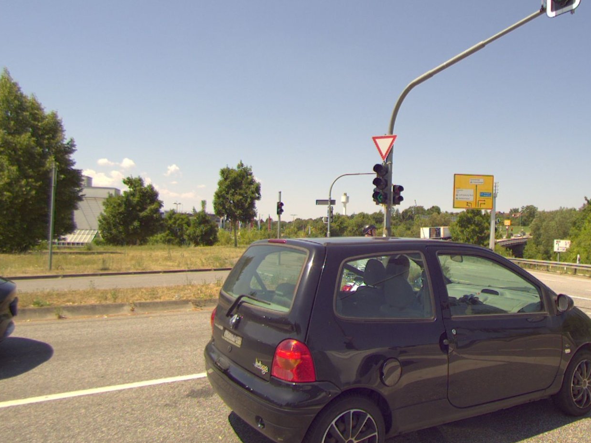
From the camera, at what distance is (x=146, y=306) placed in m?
8.18

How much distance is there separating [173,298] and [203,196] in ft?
156

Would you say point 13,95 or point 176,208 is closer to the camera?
point 13,95

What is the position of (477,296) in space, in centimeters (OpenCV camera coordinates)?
(156, 62, 387)

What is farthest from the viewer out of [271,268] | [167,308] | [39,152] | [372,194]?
[39,152]

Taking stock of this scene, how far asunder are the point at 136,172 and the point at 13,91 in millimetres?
20891

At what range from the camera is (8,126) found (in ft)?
79.0

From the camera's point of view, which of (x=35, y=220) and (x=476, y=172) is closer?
(x=35, y=220)

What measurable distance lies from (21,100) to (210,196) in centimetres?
2117

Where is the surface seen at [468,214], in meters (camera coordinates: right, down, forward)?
(21.98, -0.85, 57.60)

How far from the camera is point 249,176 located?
47524 mm

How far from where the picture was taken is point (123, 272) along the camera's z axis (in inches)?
607

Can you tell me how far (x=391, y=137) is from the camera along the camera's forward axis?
44.3 ft

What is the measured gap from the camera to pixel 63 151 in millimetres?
27103

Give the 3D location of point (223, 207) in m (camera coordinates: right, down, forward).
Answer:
(-6.50, -1.19, 45.50)

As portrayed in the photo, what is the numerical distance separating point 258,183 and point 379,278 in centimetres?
4368

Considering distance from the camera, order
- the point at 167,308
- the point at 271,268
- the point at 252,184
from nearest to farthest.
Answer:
the point at 271,268
the point at 167,308
the point at 252,184

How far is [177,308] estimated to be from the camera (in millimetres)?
8317

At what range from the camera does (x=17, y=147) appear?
23676mm

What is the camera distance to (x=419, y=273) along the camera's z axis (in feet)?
9.77

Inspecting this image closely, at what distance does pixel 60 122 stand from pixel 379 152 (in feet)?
61.4

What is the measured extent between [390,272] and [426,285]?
3.31ft

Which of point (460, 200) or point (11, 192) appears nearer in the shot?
point (11, 192)
